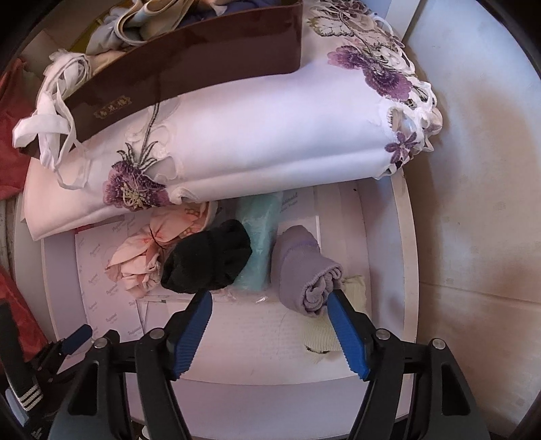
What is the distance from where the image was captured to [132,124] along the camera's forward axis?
109mm

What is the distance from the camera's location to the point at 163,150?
0.359 ft

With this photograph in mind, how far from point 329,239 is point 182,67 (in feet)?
0.752

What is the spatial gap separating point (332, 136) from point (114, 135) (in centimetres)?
15.5

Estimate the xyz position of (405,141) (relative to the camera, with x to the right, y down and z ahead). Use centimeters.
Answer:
(8.6, -5.8, 10.1)

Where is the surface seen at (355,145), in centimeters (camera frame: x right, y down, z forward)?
(5.0, -5.2, 10.7)

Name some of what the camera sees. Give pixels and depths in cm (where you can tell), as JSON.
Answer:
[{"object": "teal cloth", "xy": [259, 244], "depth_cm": 21.6}, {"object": "pale yellow cloth", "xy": [325, 335]}, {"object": "white wall", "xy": [480, 203]}, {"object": "rolled lilac cloth", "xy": [304, 271]}, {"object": "pink knotted cloth", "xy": [142, 261]}, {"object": "brown box", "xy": [189, 64], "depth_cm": 8.7}]

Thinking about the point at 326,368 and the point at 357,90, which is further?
the point at 326,368

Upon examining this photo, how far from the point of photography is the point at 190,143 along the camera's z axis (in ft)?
0.349

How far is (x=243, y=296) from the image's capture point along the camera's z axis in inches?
9.97

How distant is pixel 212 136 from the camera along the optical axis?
0.106 metres

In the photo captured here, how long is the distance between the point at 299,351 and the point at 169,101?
1.003 ft

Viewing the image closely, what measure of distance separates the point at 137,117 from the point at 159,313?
0.273 meters

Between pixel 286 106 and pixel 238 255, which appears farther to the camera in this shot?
pixel 238 255

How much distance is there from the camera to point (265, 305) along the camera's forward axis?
0.251m

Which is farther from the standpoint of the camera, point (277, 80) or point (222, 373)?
point (222, 373)

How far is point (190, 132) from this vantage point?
0.105 m

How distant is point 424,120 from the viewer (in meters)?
0.092
